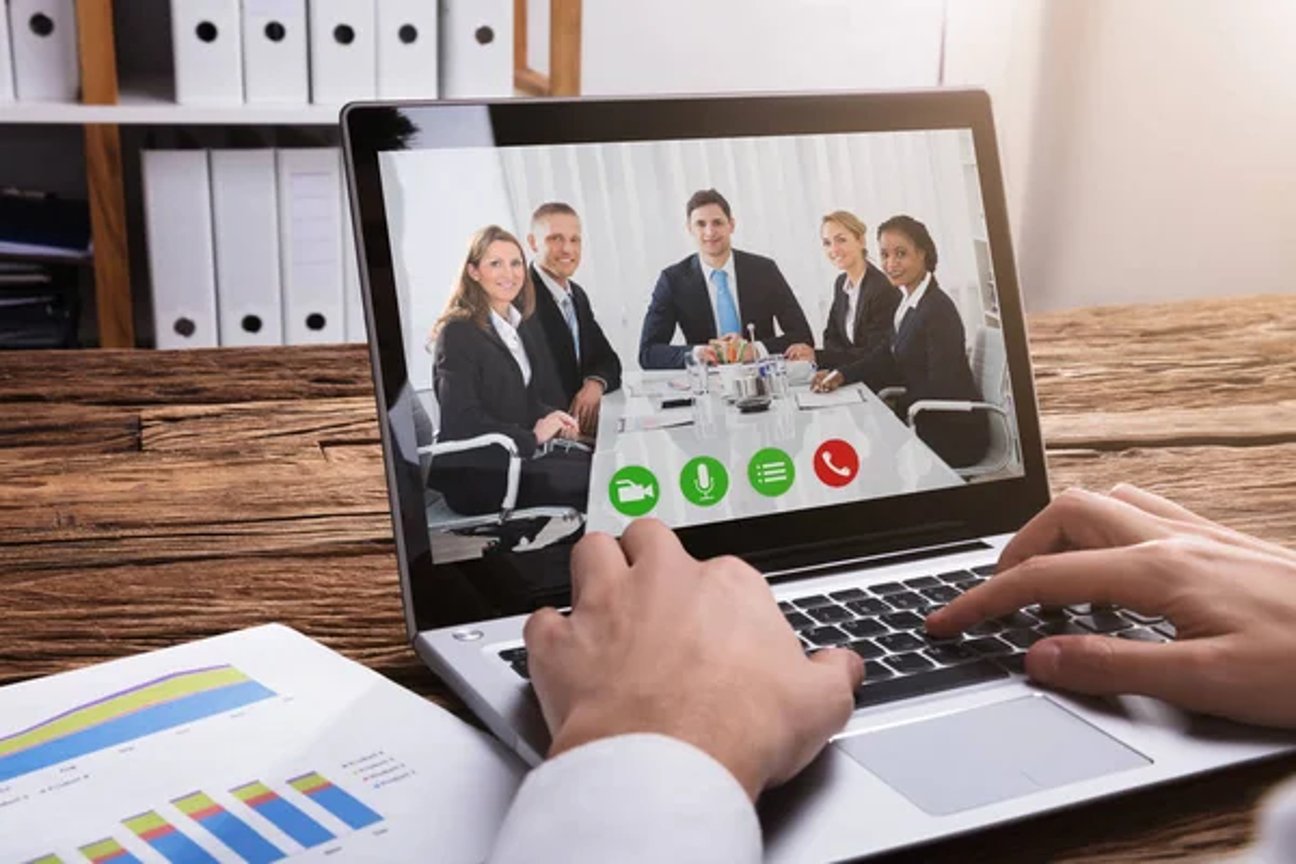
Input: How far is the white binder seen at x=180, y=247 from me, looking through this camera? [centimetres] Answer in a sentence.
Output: It's 339 centimetres away.
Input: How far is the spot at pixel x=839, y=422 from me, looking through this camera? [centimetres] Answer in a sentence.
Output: It's 167 centimetres away.
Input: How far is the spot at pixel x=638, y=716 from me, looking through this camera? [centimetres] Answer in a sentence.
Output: It's 129 centimetres away.
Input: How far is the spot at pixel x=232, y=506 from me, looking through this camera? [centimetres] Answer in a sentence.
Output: It's 182 centimetres away.
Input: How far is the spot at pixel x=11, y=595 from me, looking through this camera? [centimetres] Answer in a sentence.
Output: It's 163 centimetres away.
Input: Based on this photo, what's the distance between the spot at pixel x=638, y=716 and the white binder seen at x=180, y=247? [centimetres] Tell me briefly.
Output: approx 228 centimetres
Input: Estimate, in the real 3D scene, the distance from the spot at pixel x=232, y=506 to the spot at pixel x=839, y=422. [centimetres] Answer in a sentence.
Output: It comes to 53 centimetres.
